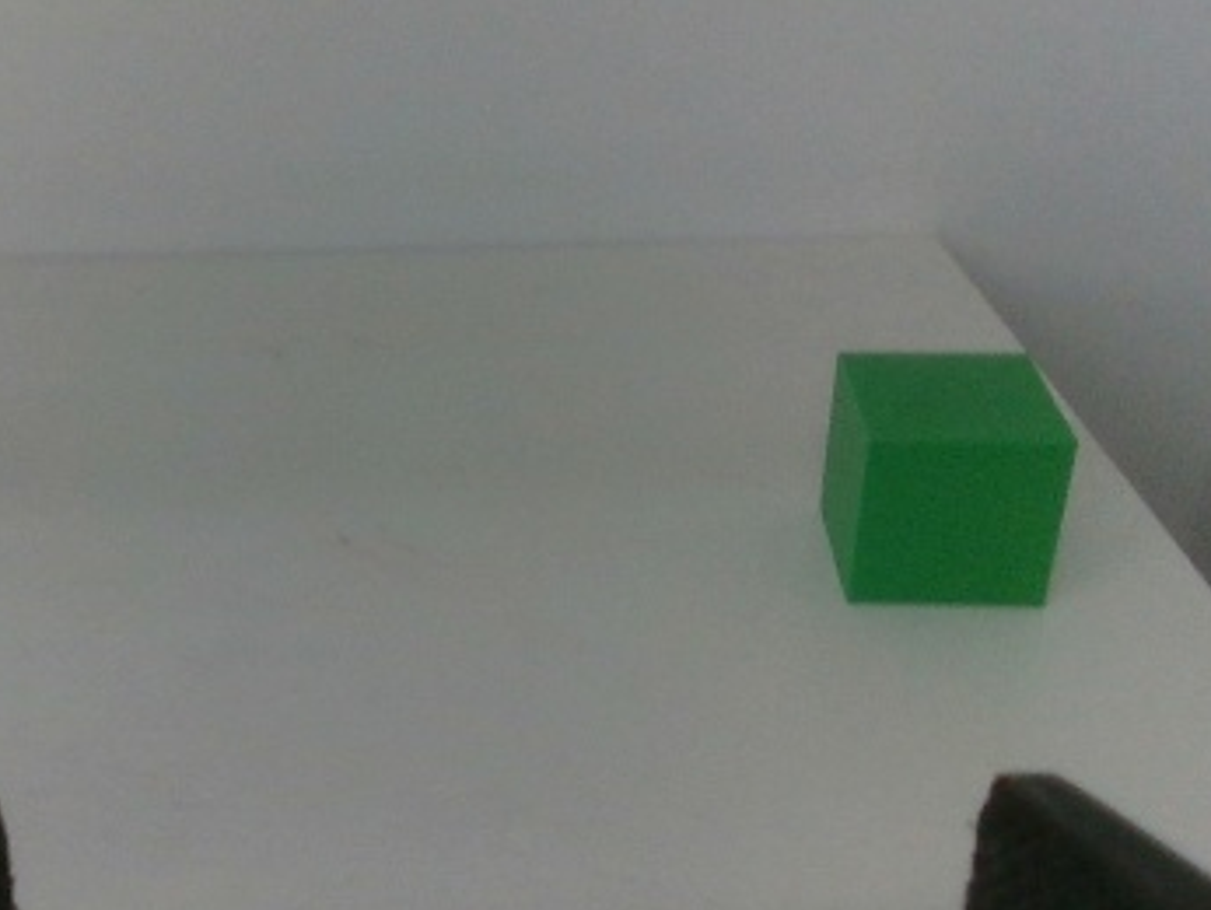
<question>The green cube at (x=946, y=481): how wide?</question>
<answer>approx. 6.2 cm</answer>
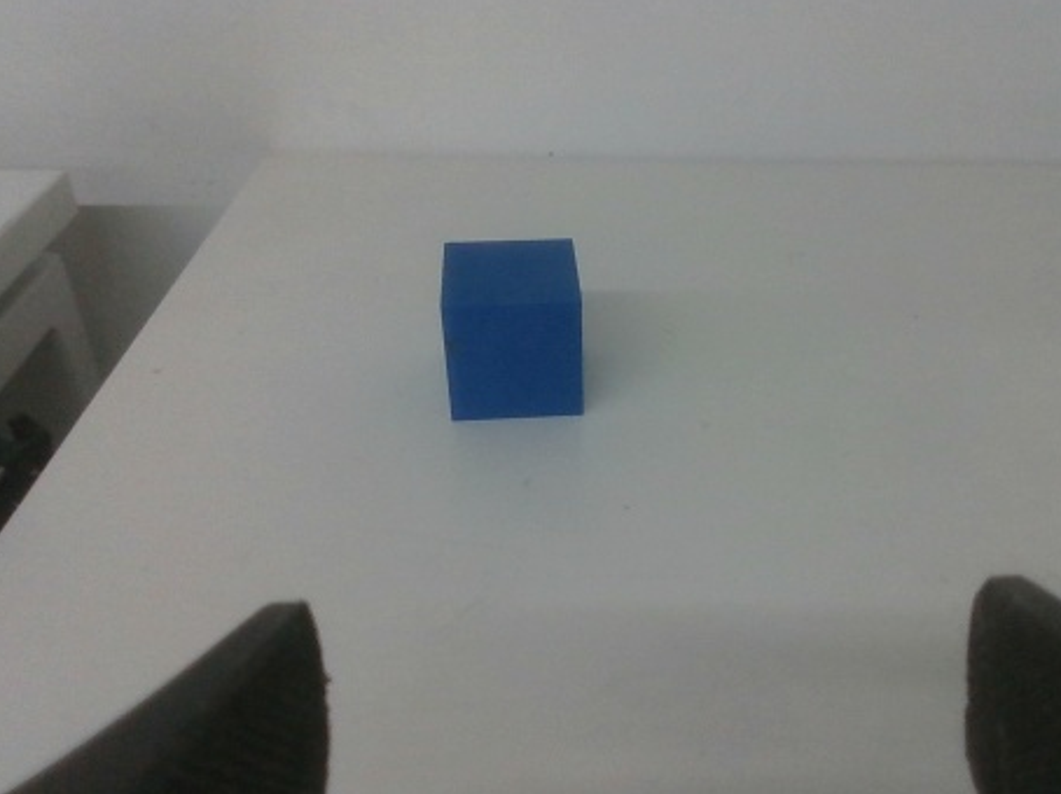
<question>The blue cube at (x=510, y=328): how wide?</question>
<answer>approx. 4.9 cm</answer>
